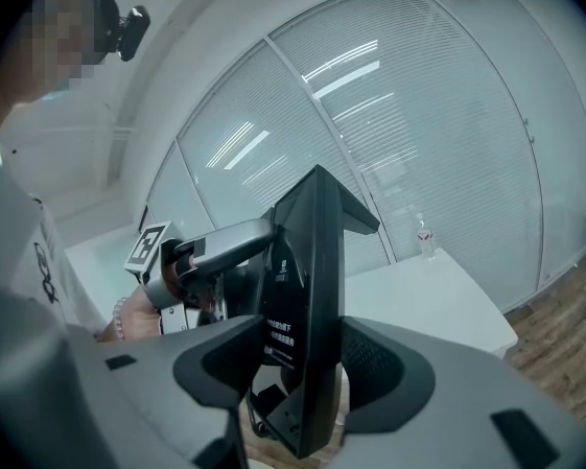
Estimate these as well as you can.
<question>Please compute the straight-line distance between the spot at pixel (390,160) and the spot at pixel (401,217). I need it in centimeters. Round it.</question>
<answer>30</answer>
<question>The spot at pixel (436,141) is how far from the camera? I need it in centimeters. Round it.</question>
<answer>53</answer>
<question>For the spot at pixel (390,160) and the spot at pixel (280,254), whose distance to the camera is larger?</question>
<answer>spot at pixel (390,160)</answer>
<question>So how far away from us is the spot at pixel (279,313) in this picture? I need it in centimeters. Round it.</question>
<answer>11</answer>
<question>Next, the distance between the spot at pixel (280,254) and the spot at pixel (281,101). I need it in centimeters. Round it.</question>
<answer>102</answer>
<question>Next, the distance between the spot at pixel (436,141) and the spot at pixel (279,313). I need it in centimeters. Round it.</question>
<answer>96</answer>
